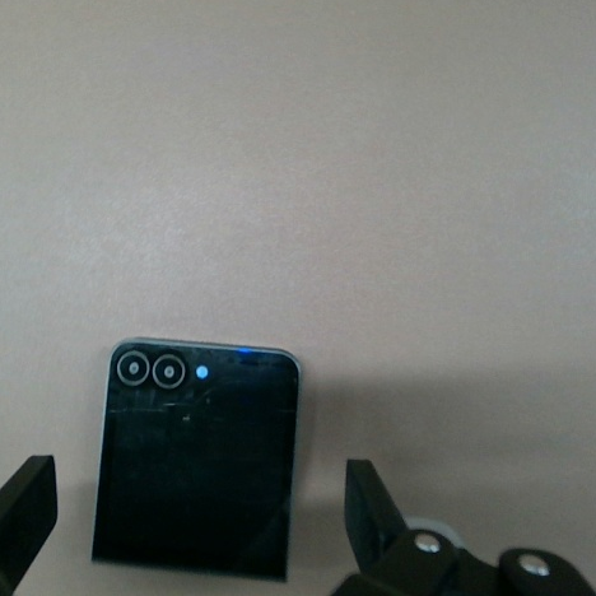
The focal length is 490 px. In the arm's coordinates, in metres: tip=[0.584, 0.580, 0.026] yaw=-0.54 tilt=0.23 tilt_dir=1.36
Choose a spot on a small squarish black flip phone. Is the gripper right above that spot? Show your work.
Small squarish black flip phone: pixel (195, 468)
Spot straight below the gripper: (211, 459)
Offset right in the image ≈ -0.006 m
Offset up in the image ≈ -0.004 m
Image right, in the arm's axes = (cos(yaw), sin(yaw)) = (cos(-0.54), sin(-0.54)) = (0.858, -0.514)
Image up, in the arm's axes = (-sin(yaw), cos(yaw)) = (0.514, 0.858)
Move = offset right · image right + offset up · image up = -0.006 · (0.858, -0.514) + (-0.004) · (0.514, 0.858) = (-0.007, 0.000) m
Target = tip + move = (0.584, 0.580) + (-0.007, 0.000) = (0.577, 0.580) m
Length of the move = √((-0.007)² + 0.000²) = 0.007 m
Lined up (within 0.02 m)? 0.007 < 0.02, so yes
